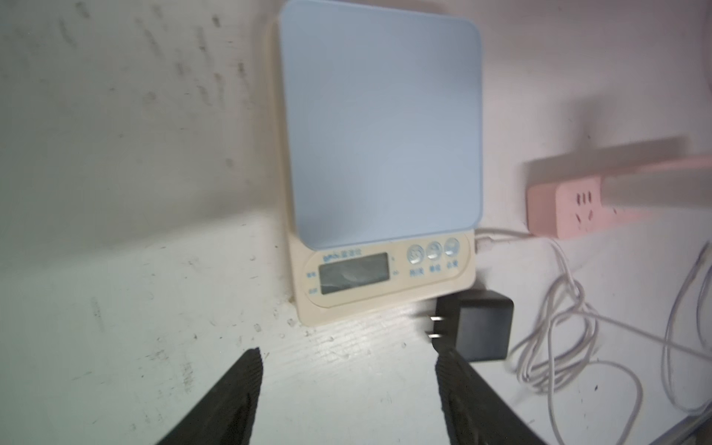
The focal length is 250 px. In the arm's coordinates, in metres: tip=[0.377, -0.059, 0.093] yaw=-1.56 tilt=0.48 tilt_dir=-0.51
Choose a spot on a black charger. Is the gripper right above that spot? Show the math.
Black charger: at (473, 312)
Where the gripper would land: (326, 297)
Gap right in the image: about 0.108 m
Gap up in the image: about -0.019 m
Image right, in the arm's axes = (cos(yaw), sin(yaw)) = (cos(-1.56), sin(-1.56)) = (0.011, -1.000)
Image up, in the arm's axes = (-sin(yaw), cos(yaw)) = (1.000, 0.011)
Move = gap right * image right + gap up * image up = 0.108 * (0.011, -1.000) + (-0.019) * (1.000, 0.011) = (-0.018, -0.108) m
New position = tip + move = (0.377, -0.059) + (-0.018, -0.108) = (0.359, -0.167) m
Length of the move = sqrt((-0.018)^2 + (-0.108)^2) = 0.109 m
Lined up (within 0.02 m)? 0.109 >= 0.02, so no
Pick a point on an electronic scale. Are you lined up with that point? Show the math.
Electronic scale: at (376, 73)
Where the gripper would land: (326, 297)
Gap right in the image: about 0.027 m
Gap up in the image: about 0.126 m
Image right, in the arm's axes = (cos(yaw), sin(yaw)) = (cos(-1.56), sin(-1.56)) = (0.011, -1.000)
Image up, in the arm's axes = (-sin(yaw), cos(yaw)) = (1.000, 0.011)
Move = gap right * image right + gap up * image up = 0.027 * (0.011, -1.000) + 0.126 * (1.000, 0.011) = (0.126, -0.026) m
New position = tip + move = (0.377, -0.059) + (0.126, -0.026) = (0.503, -0.085) m
Length of the move = sqrt(0.126^2 + (-0.026)^2) = 0.129 m
Lined up (within 0.02 m)? 0.129 >= 0.02, so no
